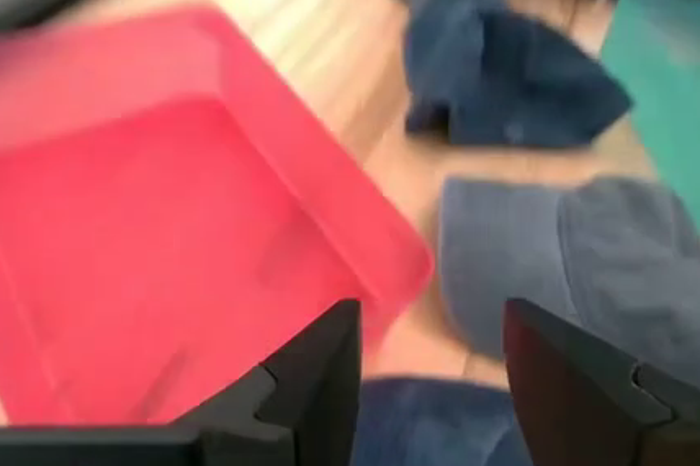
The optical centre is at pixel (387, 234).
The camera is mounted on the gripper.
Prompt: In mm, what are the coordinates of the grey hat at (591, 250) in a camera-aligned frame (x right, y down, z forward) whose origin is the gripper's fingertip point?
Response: (119, -9, 225)

